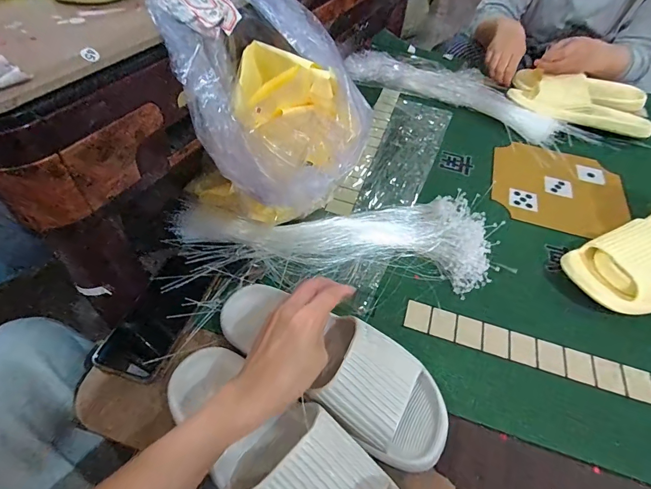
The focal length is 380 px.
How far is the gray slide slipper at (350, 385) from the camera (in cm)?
37.6
